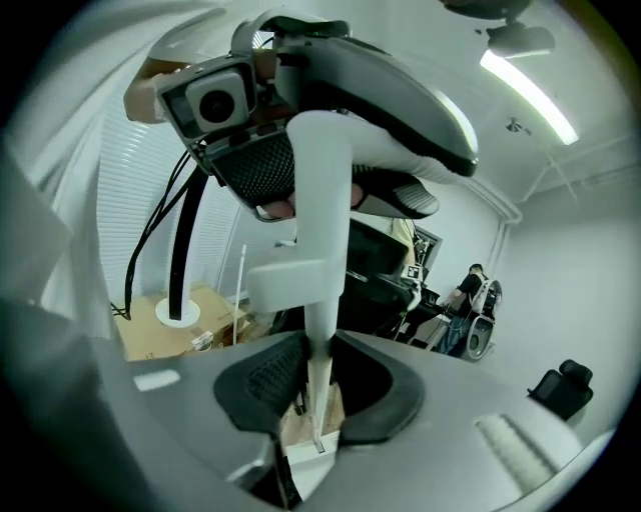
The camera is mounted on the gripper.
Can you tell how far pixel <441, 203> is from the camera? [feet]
The camera is 6.8 ft from pixel <441, 203>.
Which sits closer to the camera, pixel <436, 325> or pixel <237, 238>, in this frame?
pixel <237, 238>
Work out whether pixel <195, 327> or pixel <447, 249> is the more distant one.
That would be pixel <447, 249>.
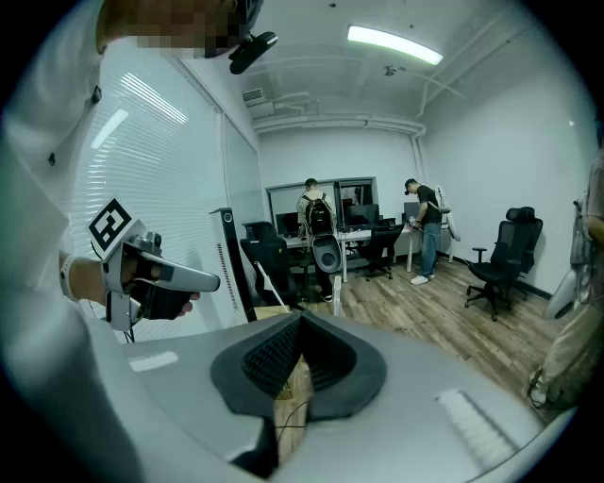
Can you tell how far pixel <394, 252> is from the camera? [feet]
The camera is 6.9 ft from pixel <394, 252>.
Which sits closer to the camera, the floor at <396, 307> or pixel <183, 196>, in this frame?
pixel <183, 196>
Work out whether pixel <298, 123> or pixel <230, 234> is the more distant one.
That would be pixel <298, 123>.
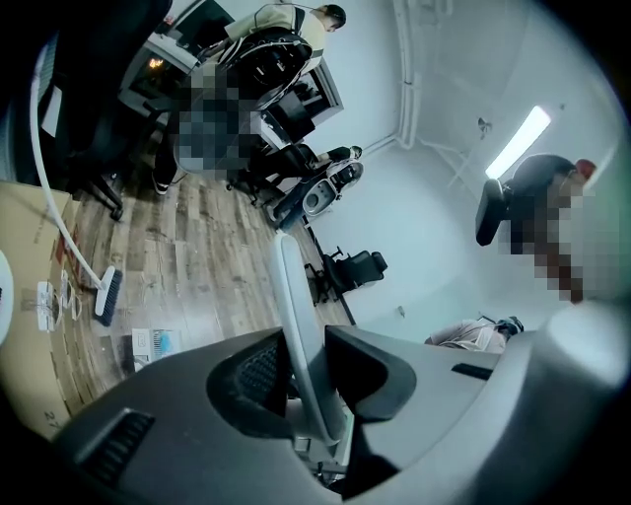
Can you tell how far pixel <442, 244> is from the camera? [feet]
The camera is 7.5 ft from pixel <442, 244>.
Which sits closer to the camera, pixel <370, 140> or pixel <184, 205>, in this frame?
pixel <184, 205>
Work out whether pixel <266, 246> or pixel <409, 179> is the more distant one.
That would be pixel <409, 179>.
